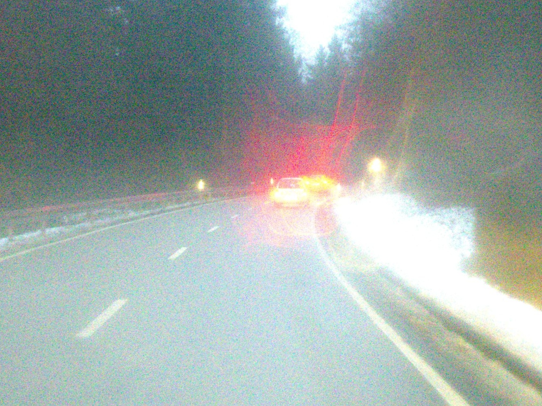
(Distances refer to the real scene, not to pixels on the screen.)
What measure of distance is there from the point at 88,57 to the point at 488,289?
43.4 meters

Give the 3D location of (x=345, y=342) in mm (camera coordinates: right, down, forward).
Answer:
(693, 1293, 12932)

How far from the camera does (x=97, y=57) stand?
58191mm

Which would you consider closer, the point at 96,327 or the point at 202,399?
the point at 202,399

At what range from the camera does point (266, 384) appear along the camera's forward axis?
1039cm

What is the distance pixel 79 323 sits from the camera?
48.9ft

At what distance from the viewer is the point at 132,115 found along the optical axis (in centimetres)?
7941

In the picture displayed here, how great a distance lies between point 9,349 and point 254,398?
357 cm

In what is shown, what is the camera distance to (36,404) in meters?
9.48

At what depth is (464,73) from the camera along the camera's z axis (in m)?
44.6

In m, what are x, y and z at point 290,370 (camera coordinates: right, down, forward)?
(0.16, 1.35, 11.20)

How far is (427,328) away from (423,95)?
3001 centimetres

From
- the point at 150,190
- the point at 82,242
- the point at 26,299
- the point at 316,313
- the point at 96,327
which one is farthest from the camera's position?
the point at 150,190

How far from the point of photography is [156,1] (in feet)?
259

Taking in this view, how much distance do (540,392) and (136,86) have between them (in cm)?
6043

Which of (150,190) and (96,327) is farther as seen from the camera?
(150,190)

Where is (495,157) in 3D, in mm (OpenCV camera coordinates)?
(7064, -1416, 43796)

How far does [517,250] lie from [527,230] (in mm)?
629

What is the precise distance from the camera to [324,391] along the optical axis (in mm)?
10169

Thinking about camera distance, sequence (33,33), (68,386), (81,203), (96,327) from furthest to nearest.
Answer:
(81,203)
(33,33)
(96,327)
(68,386)

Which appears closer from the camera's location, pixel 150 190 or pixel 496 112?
pixel 496 112

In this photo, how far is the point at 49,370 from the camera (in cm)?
1107

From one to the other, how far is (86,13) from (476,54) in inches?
848
